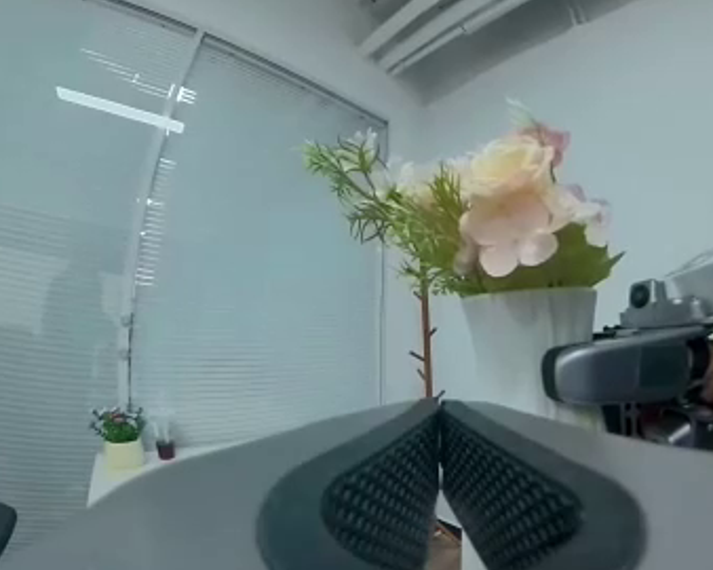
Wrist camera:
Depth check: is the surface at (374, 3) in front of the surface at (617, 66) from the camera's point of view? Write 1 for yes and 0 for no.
0
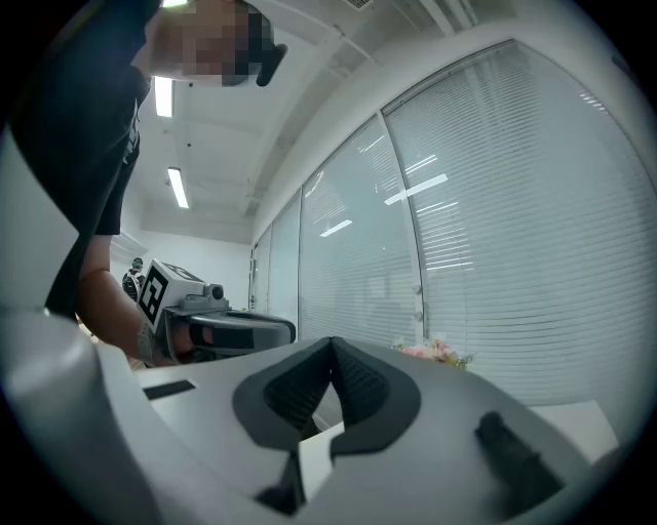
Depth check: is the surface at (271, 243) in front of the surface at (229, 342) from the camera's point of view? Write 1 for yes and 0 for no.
0
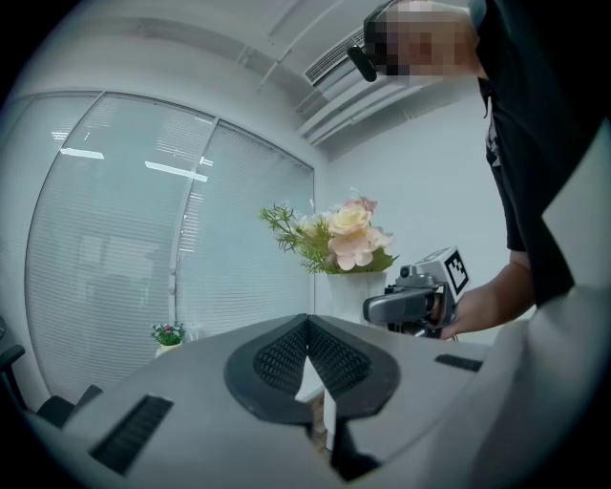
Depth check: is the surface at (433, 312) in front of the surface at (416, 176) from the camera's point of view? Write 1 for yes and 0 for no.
1
